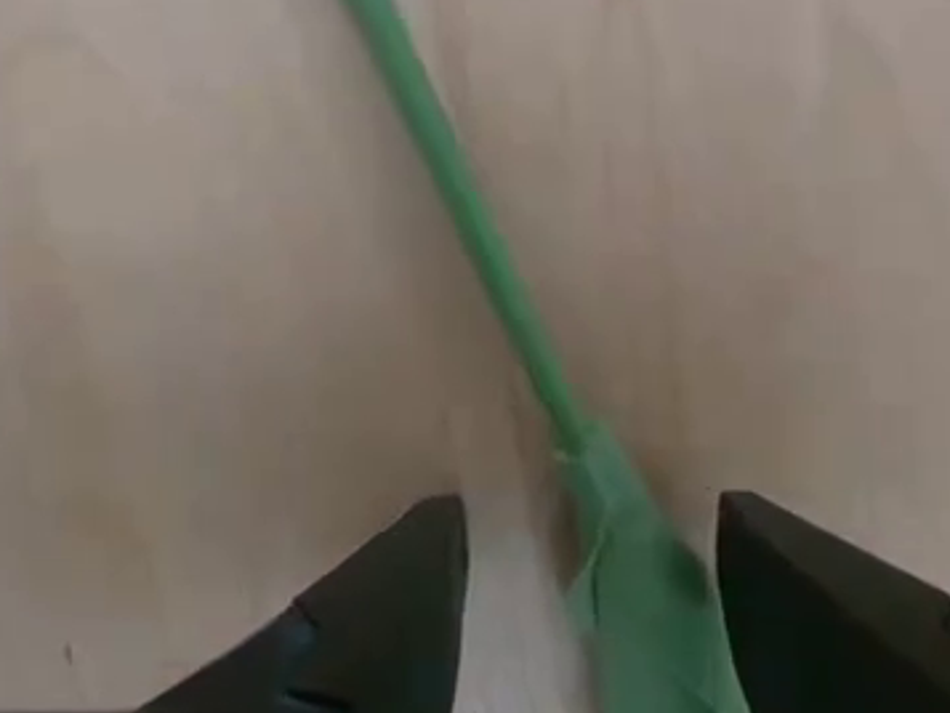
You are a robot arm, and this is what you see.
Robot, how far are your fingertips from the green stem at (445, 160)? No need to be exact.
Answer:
My estimate: 0.05 meters.
